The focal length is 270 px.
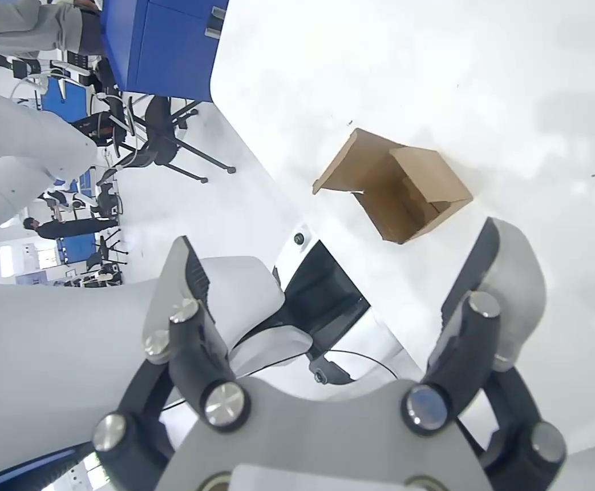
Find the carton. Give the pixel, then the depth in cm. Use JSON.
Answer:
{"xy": [400, 187], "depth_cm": 35.8}

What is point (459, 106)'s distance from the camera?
29.8 centimetres

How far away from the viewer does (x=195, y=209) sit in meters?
2.687

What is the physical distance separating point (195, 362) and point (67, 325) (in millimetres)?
418

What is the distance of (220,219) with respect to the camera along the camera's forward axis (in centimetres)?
237.3

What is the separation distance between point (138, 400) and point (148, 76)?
115.4 centimetres

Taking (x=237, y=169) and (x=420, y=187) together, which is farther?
(x=237, y=169)

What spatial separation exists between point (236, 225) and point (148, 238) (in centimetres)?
246.0

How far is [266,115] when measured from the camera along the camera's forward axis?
22.20 inches

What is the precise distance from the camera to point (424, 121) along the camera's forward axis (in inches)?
13.13

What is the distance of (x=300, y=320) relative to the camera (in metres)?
1.002

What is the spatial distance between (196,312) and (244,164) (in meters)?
2.023

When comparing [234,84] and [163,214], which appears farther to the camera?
[163,214]

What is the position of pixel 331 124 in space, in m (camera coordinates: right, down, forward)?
(0.063, -0.207, 0.446)

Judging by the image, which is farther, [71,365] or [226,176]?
[226,176]

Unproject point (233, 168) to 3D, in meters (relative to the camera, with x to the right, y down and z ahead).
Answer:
(-0.465, -0.591, 2.068)

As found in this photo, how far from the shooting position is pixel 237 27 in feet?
1.902

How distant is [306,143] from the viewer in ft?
1.639
